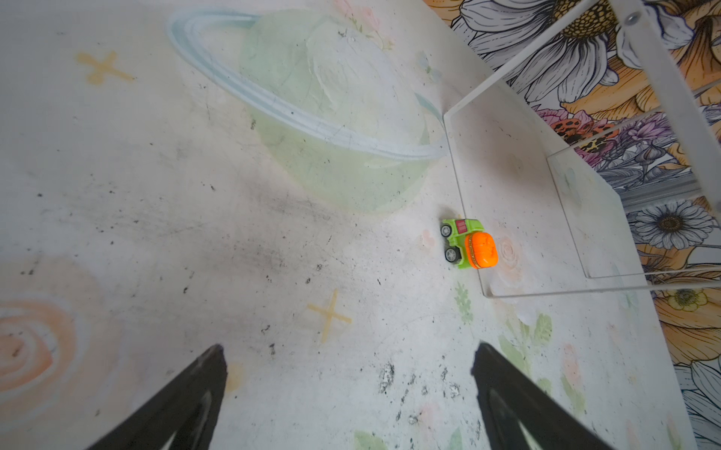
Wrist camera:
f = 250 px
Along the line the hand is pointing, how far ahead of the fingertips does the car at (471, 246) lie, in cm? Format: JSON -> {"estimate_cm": 12.4}
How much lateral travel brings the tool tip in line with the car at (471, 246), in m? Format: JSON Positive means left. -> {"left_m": -0.107}
